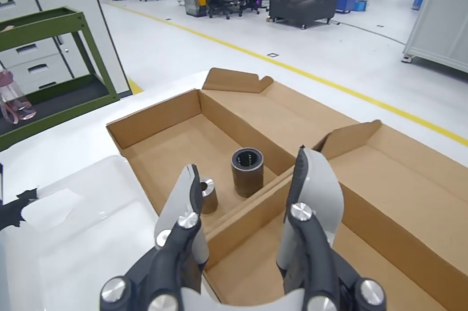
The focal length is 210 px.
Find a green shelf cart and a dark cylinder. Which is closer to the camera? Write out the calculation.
Green shelf cart: at (63, 101), depth ≈ 98.0 cm
Dark cylinder: at (246, 171), depth ≈ 32.1 cm
Depths: 32.1 < 98.0
Closer to the camera: dark cylinder
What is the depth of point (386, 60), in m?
2.453
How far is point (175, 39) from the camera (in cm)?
293.9
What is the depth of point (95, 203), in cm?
32.6
